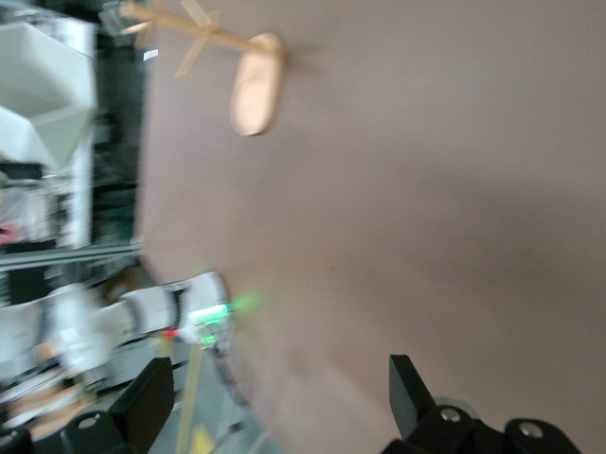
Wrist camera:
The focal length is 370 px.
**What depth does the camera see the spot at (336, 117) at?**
67.8 cm

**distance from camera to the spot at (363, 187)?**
64.3 cm

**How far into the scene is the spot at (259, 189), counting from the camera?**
88.0 cm

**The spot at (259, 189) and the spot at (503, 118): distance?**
55.3 cm

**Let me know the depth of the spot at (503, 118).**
46.4 cm

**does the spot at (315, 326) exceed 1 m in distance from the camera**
no

